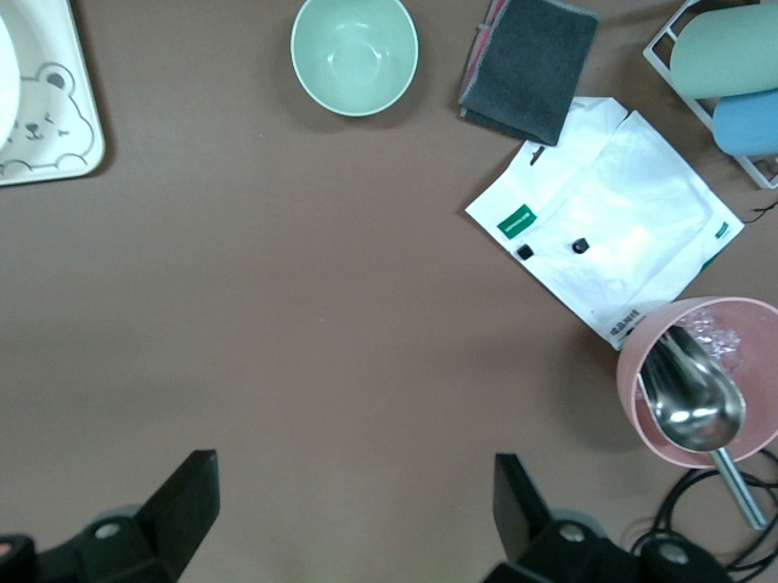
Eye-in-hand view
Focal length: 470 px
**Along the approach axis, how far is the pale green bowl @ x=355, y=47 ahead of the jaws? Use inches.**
13.9 in forward.

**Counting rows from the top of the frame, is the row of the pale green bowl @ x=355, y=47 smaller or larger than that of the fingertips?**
The row number is smaller for the pale green bowl @ x=355, y=47.

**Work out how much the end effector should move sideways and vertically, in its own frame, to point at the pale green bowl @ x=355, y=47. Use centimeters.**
Shift 2.4 cm to the left and 27.5 cm up.

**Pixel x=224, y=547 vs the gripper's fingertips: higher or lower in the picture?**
Pixel x=224, y=547 is lower in the picture.

